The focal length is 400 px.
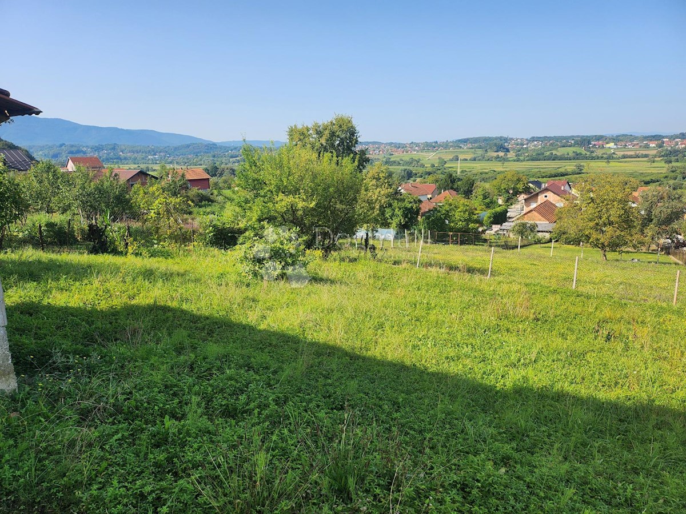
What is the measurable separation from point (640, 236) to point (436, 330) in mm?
30798

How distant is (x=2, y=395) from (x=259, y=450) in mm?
2761

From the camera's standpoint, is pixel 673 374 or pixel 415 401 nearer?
pixel 415 401

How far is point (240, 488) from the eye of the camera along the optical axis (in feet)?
10.1

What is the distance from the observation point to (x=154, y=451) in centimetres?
346

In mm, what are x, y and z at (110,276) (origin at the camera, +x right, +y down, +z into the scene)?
(-5214, 429, 8969)

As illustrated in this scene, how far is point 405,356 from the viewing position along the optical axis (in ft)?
23.0

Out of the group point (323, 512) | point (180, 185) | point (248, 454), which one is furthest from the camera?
point (180, 185)

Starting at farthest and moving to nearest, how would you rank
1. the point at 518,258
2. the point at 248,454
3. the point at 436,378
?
the point at 518,258
the point at 436,378
the point at 248,454

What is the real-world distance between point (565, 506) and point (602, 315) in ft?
27.2

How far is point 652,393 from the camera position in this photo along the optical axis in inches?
262

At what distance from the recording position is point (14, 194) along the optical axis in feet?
36.7

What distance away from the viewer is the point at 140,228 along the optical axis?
17.2 m

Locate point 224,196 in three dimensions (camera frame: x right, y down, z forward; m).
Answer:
(-5.05, -2.61, 17.16)

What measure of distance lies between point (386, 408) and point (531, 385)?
114 inches

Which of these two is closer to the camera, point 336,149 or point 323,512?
point 323,512

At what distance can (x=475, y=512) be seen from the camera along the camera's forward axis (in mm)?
3189

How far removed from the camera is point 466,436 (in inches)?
176

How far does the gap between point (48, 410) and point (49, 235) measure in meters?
13.6

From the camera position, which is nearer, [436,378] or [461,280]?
[436,378]

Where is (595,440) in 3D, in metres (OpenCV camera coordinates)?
(3.11, 2.26, 4.93)

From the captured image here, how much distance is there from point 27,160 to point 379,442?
54.4 metres

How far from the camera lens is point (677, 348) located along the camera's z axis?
28.0ft
